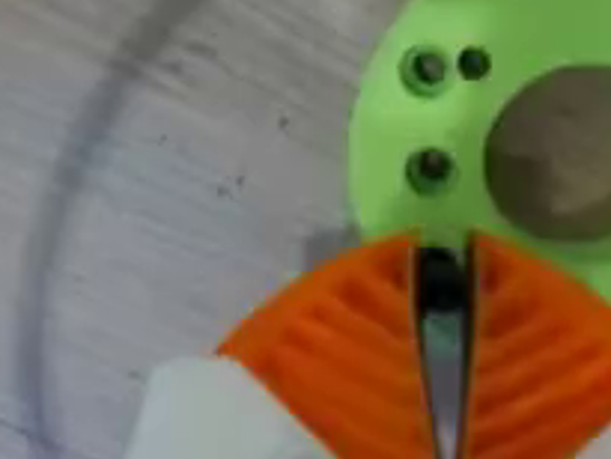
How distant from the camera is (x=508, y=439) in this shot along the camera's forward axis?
0.155 metres

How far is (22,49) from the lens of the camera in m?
0.231

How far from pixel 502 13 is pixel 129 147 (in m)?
0.083

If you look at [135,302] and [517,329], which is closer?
[517,329]

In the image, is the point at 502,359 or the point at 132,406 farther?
the point at 132,406

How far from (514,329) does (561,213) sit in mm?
56

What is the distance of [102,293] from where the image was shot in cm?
24.0

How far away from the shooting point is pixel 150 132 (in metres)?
0.231

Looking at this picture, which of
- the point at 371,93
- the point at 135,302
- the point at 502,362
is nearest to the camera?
the point at 502,362

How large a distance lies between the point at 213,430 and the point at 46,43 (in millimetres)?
110

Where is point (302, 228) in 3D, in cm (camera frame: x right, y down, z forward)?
(0.0, 0.0, 23.1)

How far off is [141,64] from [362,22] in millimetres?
46

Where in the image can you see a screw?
(436, 281)

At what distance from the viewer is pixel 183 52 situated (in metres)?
0.226

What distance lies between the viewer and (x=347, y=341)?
17.0cm

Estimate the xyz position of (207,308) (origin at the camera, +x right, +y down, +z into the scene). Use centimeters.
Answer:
(-2.1, 1.7, 23.8)

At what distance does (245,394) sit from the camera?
0.158 metres

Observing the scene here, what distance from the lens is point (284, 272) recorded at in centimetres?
23.4
